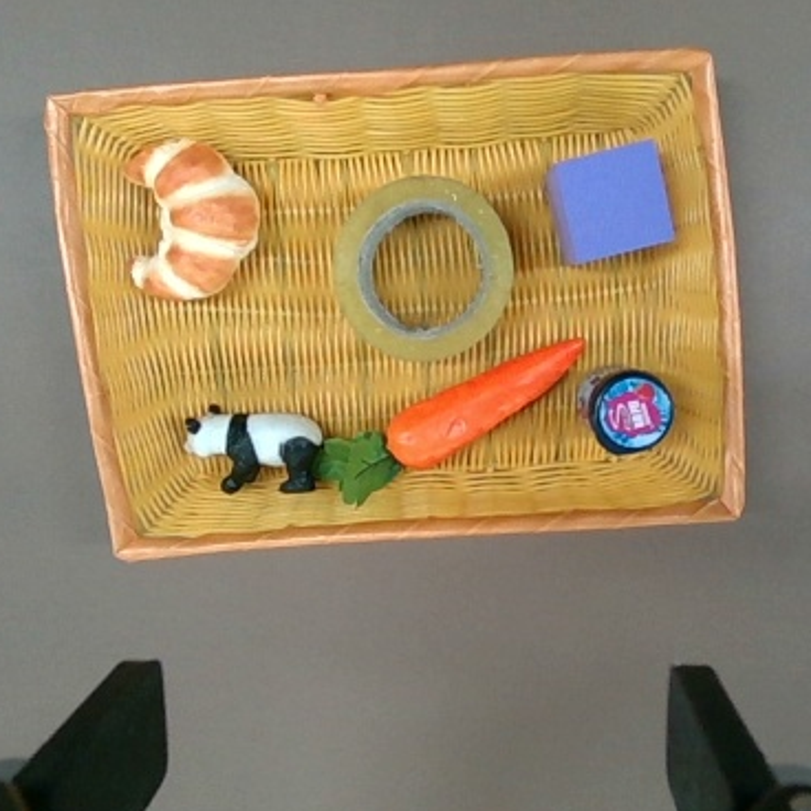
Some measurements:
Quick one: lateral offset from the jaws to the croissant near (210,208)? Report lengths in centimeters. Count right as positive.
-14.7

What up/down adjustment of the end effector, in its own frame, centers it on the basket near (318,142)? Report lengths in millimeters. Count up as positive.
188

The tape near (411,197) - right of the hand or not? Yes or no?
no

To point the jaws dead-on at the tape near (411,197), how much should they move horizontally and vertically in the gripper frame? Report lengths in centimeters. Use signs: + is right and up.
[-2.6, 14.9]

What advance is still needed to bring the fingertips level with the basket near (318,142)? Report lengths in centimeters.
39.8

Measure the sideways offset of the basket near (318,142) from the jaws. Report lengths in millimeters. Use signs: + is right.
-87

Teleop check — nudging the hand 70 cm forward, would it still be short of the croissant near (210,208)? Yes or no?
no

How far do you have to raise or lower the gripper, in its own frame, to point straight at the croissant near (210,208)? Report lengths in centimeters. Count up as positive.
14.2

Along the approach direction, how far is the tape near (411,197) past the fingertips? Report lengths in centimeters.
36.4

